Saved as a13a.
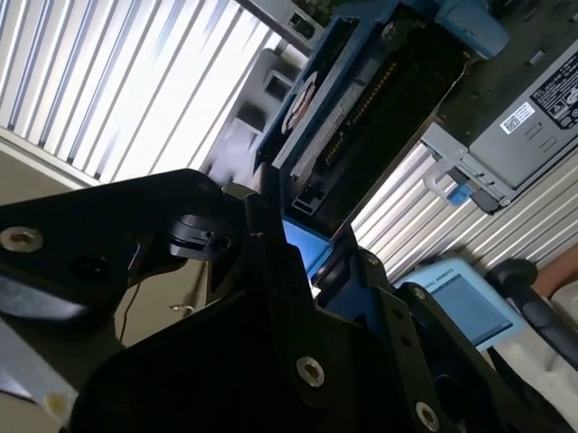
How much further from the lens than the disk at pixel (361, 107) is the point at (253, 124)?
About 30.7 cm.
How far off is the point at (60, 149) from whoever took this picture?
About 49.2 cm from the camera.
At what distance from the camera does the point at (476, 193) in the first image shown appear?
About 36.2 cm.
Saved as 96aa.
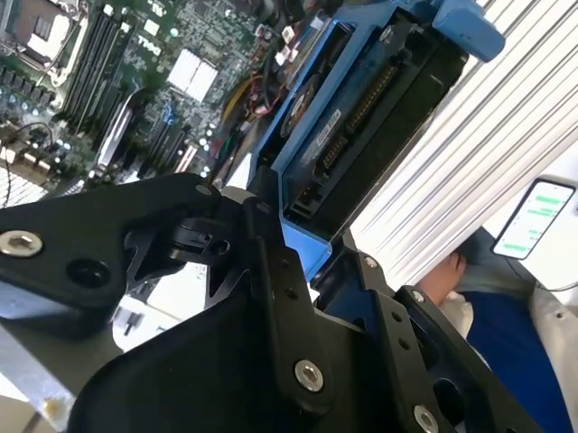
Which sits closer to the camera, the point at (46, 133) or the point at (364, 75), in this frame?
Going with the point at (364, 75).
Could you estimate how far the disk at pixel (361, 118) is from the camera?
It's 11.8 cm away.
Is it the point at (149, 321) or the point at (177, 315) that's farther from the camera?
The point at (149, 321) is further.
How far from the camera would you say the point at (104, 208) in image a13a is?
8.2 cm from the camera.
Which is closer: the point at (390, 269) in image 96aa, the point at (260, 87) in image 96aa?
That would be the point at (260, 87) in image 96aa.
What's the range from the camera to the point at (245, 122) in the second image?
Maybe 39.5 cm.
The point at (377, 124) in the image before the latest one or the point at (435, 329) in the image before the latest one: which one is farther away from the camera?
The point at (377, 124) in the image before the latest one is the more distant one.
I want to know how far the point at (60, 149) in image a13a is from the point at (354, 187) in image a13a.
Roughly 50.3 cm in a straight line.
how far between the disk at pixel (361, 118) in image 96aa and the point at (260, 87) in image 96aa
Looks like 26.8 cm.
